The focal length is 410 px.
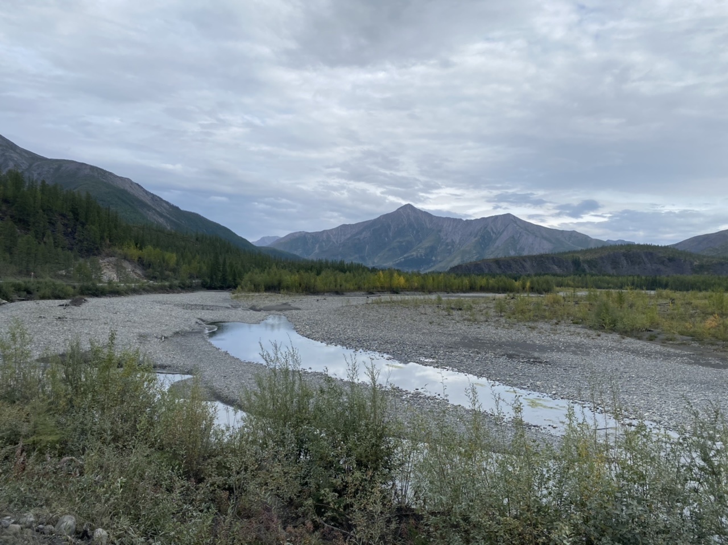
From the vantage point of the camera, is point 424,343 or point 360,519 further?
point 424,343

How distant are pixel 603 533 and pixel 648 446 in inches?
66.0

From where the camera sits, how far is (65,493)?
4.70m

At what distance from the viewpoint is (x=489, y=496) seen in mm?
4766

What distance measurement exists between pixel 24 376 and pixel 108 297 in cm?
4565

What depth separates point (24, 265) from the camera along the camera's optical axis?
53875 millimetres

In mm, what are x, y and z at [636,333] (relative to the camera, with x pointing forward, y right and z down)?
(29969, 19682, 4381)

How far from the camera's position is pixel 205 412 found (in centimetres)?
731

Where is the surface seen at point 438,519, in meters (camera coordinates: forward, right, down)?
(4.93, 0.89, 2.93)

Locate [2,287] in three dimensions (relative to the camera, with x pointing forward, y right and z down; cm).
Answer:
(3494, -3047, 127)

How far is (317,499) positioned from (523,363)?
1596 centimetres

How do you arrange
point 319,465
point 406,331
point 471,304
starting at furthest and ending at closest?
point 471,304, point 406,331, point 319,465

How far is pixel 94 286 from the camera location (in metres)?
47.2

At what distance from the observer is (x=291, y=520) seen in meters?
6.02

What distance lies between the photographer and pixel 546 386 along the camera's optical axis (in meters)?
15.8

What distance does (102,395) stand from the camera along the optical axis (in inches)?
281

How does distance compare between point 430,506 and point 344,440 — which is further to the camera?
point 344,440

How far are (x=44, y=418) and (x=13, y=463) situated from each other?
4.03 ft

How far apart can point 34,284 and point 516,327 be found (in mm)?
43968

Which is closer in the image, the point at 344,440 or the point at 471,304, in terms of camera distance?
the point at 344,440

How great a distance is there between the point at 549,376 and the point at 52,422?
16.9 meters

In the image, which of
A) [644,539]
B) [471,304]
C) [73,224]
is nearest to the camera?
[644,539]

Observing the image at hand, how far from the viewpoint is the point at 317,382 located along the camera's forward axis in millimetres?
16062
